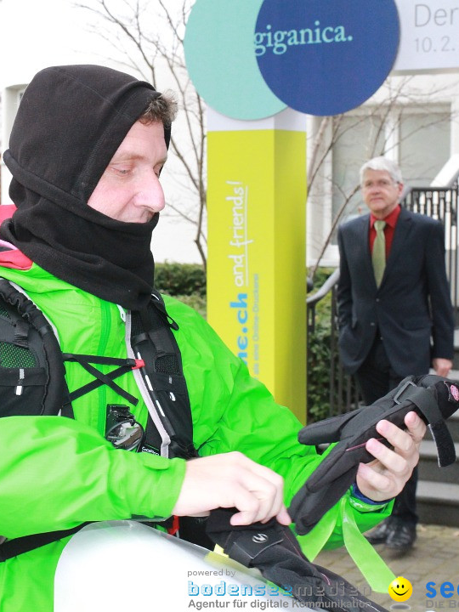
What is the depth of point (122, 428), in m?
2.00
